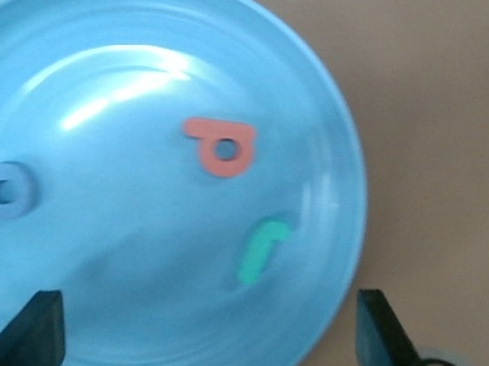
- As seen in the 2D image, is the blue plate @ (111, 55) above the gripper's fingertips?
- Yes.
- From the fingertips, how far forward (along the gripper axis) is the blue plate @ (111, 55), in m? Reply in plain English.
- The forward distance from the fingertips along the approach axis to the blue plate is 0.061 metres.
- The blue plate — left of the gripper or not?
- Yes.
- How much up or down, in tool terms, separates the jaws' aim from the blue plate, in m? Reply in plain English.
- From the hand camera's perspective, the blue plate is offset from the gripper centerline by 0.082 metres up.
